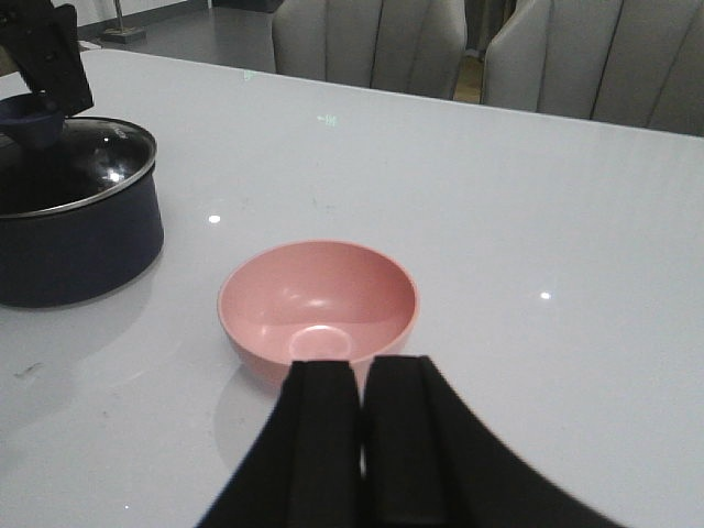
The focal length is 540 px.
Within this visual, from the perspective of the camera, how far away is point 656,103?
43.01 inches

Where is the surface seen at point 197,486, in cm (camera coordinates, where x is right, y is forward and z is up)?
(-8.7, 31.3, -13.5)

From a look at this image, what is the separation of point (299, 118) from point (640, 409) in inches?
23.05

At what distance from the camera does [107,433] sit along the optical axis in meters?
0.342

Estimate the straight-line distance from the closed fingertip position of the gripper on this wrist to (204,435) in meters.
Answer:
0.258

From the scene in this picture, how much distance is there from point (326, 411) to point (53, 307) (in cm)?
42.1

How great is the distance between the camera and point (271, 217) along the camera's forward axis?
1.834 ft

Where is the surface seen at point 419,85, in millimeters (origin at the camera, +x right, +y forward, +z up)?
(166, 1275, 389)

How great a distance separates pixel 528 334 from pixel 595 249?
155mm

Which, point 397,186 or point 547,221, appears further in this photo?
point 397,186

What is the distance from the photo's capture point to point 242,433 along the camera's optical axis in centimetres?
34.3

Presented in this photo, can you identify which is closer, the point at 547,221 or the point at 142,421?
the point at 142,421

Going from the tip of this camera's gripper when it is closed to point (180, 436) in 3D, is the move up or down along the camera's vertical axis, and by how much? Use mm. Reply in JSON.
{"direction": "down", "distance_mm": 84}

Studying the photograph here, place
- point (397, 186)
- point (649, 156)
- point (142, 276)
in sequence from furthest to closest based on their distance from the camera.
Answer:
point (649, 156), point (397, 186), point (142, 276)

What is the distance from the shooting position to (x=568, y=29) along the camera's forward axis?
44.48 inches

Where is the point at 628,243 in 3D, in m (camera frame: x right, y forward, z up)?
(0.273, 0.533, 0.007)

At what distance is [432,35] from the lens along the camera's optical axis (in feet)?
3.984

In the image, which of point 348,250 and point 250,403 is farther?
point 348,250

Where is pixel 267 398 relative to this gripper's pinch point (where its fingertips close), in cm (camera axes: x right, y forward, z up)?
(-5.8, 24.9, -6.8)

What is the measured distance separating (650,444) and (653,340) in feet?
0.344

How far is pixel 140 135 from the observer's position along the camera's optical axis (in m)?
0.484

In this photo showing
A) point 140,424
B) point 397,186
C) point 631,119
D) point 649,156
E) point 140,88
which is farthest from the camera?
point 631,119

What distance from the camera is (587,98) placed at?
1.173m

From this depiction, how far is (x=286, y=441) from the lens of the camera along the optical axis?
84mm

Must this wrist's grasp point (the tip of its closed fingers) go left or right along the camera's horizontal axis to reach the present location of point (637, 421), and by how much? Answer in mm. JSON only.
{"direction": "right", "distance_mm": 186}

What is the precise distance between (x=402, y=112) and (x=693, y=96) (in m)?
0.606

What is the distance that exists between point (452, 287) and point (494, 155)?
290 mm
